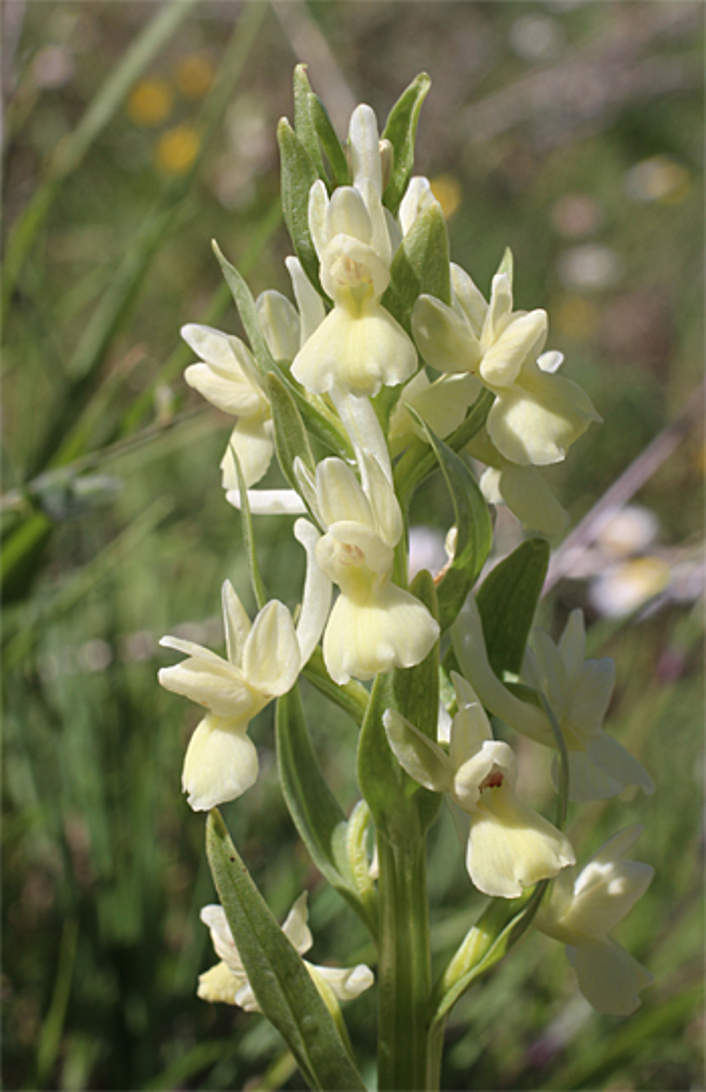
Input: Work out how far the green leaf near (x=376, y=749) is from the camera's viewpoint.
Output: It's about 10.7 centimetres away.
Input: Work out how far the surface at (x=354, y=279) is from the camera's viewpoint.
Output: It's about 10.7 centimetres away.
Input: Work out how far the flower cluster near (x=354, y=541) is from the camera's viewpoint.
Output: It's about 10.3 centimetres away.
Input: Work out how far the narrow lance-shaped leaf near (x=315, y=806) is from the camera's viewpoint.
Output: It's about 11.9 centimetres away.
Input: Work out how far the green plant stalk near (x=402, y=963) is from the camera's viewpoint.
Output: It's about 11.3 centimetres away.
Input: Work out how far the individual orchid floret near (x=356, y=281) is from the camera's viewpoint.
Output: It's about 10.7 centimetres away.
